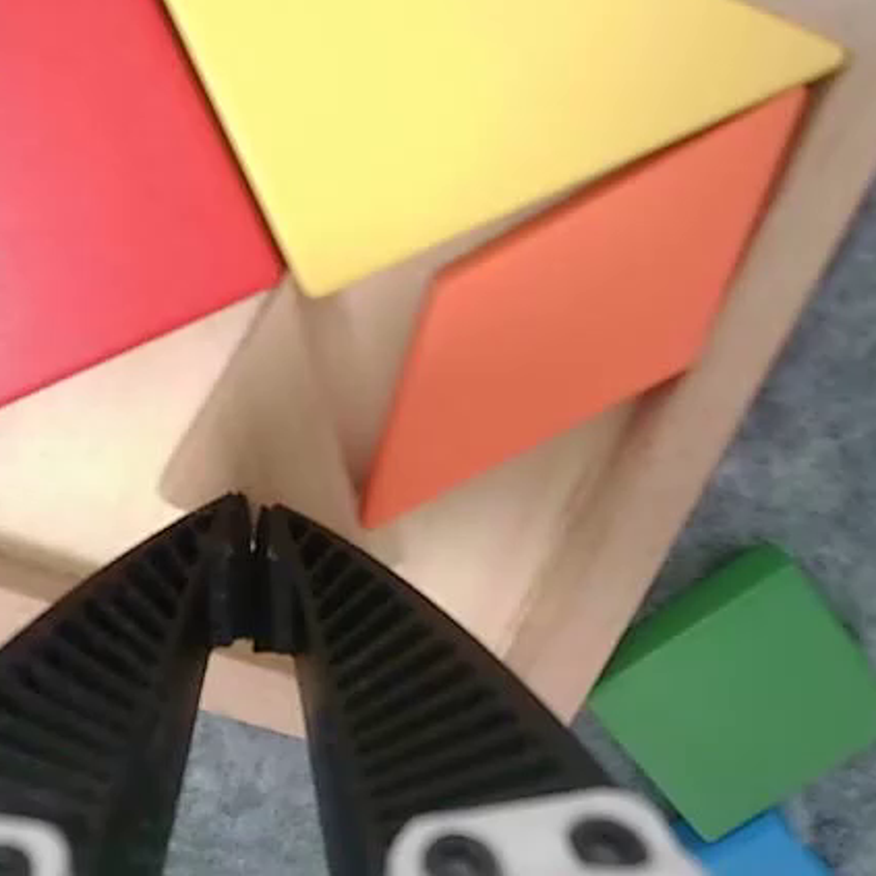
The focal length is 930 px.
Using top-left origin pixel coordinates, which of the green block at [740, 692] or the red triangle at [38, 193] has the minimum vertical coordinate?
the red triangle
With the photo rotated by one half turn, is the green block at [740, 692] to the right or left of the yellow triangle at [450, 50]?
left
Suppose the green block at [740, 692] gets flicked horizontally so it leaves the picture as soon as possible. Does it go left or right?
right
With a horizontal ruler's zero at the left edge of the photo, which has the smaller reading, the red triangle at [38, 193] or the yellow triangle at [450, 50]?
the red triangle
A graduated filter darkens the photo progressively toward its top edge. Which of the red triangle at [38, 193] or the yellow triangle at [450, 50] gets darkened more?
the yellow triangle
